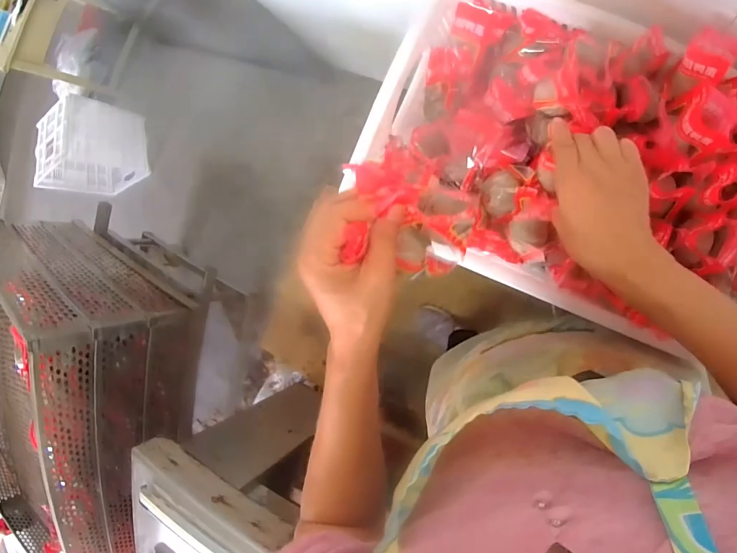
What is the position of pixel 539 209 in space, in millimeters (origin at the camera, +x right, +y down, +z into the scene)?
(158, -62, 390)

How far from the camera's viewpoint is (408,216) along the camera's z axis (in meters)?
0.321

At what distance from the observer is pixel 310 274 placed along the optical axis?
31.0cm

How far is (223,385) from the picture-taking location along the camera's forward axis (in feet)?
5.214

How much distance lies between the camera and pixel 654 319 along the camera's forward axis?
274mm

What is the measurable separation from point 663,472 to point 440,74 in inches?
19.41

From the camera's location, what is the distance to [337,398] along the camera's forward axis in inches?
13.20

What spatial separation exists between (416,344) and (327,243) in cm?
94.9

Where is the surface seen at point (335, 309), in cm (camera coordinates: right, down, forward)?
(-2.4, 2.3, 31.8)

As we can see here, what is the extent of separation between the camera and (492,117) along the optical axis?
46.3 cm

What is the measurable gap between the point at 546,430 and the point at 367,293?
0.494ft

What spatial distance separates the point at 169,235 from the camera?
67.38 inches

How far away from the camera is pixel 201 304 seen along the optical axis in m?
1.089

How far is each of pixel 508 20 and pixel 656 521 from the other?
519 mm

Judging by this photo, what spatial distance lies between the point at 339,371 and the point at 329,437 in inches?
2.27

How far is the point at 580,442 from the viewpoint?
22.8cm

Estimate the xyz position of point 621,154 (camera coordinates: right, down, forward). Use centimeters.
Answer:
(19.4, -9.4, 29.6)
